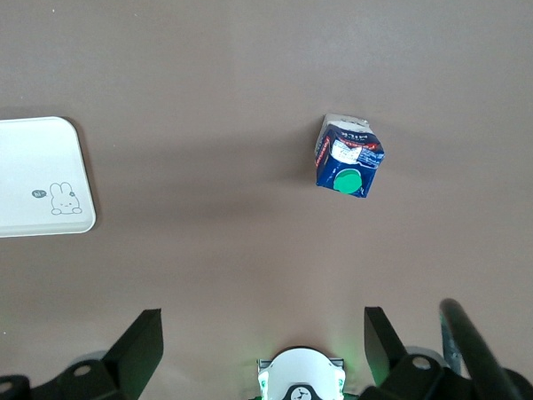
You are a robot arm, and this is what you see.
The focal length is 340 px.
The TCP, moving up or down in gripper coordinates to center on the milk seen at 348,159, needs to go 6.6 cm up.
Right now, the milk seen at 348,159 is 27.7 cm from the gripper tips.
